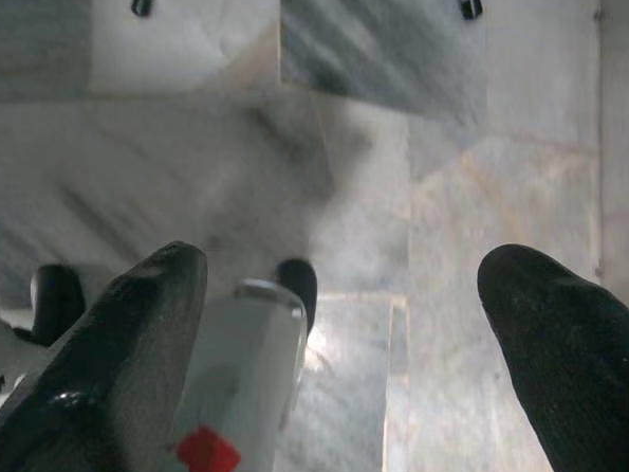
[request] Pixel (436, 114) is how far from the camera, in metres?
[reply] About 0.642 metres.
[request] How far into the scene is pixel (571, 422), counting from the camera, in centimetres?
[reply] About 6.8 centimetres.
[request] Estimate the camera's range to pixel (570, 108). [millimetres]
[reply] About 646 millimetres.
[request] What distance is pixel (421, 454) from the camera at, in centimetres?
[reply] About 62.8 centimetres.
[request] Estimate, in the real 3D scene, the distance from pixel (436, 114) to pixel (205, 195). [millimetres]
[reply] About 364 millimetres.
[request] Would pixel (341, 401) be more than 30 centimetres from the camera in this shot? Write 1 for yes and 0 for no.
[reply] 1
